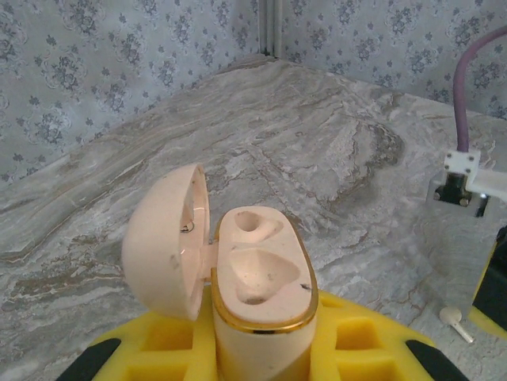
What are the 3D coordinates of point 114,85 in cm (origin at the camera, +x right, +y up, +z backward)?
(-22.7, 17.5, -51.3)

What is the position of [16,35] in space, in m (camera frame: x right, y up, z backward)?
(-0.297, 0.194, -0.388)

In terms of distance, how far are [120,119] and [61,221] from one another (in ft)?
0.763

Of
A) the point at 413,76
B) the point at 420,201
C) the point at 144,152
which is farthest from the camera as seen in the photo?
the point at 413,76

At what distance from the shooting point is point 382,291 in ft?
1.005

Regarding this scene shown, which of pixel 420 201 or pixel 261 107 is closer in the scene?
pixel 420 201

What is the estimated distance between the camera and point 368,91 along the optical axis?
592mm

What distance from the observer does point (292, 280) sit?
66 mm

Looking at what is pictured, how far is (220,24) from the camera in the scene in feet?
2.112

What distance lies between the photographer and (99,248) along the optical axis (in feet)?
1.145

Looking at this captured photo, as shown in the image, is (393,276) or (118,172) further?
(118,172)

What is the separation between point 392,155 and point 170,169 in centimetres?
32.4

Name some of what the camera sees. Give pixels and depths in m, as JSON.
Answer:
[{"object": "white earbud", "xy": [458, 324], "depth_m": 0.279}, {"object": "charging case", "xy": [265, 278], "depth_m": 0.068}, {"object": "marble table", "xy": [317, 158], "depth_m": 0.452}]

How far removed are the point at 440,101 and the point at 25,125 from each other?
722 mm

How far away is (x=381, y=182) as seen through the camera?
1.364 feet

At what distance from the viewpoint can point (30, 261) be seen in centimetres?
33.8

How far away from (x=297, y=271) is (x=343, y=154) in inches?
16.50

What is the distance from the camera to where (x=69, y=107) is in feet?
1.538
